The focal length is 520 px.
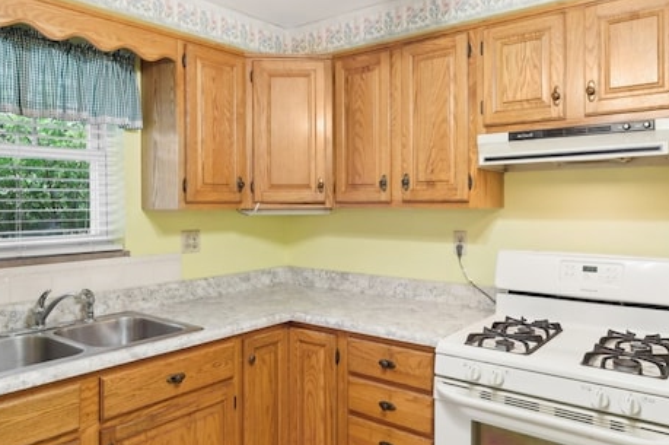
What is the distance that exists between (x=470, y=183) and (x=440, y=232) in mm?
477

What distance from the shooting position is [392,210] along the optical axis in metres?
2.94

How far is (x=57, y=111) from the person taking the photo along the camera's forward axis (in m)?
2.31

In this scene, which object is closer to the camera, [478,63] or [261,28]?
[478,63]

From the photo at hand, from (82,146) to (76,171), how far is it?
0.39 ft

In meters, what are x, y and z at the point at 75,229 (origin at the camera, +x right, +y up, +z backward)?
(-1.20, -0.03, -2.48)

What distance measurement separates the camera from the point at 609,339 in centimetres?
196

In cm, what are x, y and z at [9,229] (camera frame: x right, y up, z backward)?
(-137, -3, -226)

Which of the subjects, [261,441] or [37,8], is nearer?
[37,8]

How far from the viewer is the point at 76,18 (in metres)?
2.16

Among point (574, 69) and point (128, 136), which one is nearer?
point (574, 69)

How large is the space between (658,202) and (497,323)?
816 mm

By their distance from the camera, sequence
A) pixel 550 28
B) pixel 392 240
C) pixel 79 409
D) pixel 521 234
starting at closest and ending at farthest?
pixel 79 409
pixel 550 28
pixel 521 234
pixel 392 240

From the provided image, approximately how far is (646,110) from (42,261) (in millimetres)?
2482

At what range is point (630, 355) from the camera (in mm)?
1756

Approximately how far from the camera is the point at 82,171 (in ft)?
8.24

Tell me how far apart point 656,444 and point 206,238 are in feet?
7.36

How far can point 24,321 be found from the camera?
7.19 feet

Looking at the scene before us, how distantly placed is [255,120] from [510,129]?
1298 millimetres

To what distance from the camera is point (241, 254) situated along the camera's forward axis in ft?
10.2

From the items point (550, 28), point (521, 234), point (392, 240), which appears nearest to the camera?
point (550, 28)

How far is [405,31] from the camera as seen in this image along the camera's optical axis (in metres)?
2.67

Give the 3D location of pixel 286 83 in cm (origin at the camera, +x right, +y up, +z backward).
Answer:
(-25, 73, -276)
